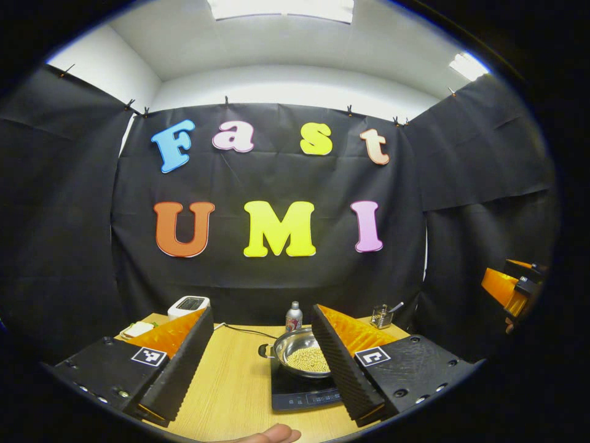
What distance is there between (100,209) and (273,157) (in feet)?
3.074

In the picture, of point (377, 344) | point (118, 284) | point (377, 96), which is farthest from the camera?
point (377, 96)

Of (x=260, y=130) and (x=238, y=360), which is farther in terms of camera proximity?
(x=260, y=130)

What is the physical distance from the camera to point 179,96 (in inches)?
42.08

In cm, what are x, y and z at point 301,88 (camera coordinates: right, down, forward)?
(9.5, -116.2, 119.1)

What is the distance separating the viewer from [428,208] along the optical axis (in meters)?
0.983

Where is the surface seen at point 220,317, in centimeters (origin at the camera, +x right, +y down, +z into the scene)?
(-34.5, 53.1, 80.2)

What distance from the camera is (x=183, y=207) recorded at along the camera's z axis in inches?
32.34

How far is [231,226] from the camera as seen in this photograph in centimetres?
86.9

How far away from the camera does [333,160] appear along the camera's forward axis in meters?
1.008

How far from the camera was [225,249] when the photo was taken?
85.2 cm

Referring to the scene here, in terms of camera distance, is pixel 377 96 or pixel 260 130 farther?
pixel 377 96

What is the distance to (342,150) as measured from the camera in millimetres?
1027

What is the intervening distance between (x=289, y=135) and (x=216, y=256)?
0.807 m

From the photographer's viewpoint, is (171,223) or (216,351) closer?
(216,351)

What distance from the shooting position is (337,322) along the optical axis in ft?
0.365

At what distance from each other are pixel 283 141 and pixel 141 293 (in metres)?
1.163

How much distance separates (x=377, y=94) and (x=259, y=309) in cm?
200.0

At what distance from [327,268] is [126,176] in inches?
46.45

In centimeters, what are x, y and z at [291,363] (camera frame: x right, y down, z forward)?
(0.7, 43.9, 40.4)

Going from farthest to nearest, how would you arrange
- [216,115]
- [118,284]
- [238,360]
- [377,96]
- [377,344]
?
[377,96]
[216,115]
[118,284]
[238,360]
[377,344]

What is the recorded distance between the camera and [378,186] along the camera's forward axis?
101.1cm

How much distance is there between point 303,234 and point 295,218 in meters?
0.097
